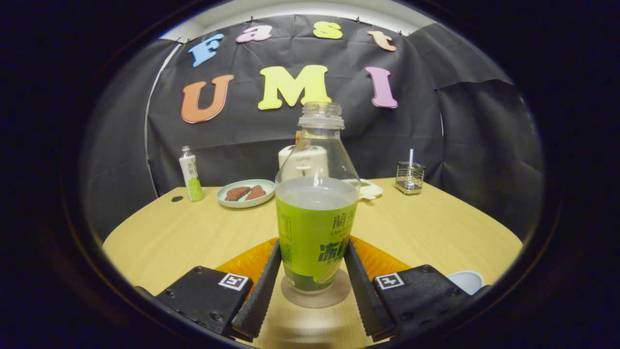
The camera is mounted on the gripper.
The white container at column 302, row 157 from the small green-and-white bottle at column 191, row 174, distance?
About 472 mm
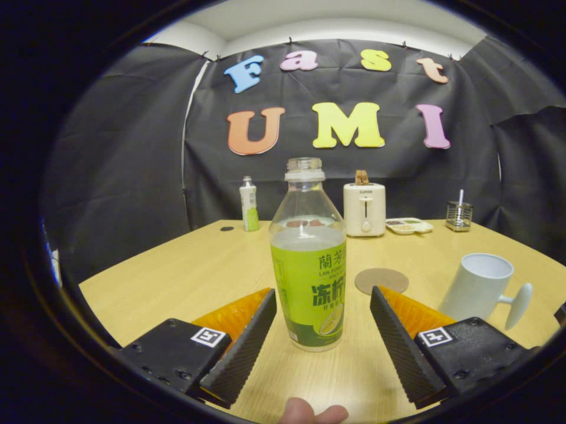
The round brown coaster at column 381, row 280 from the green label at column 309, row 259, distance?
About 217 mm
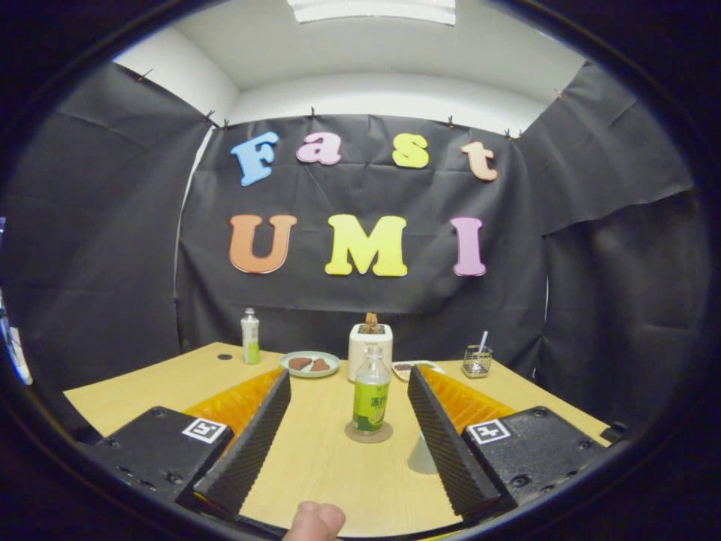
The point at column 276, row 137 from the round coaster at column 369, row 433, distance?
About 1338 mm
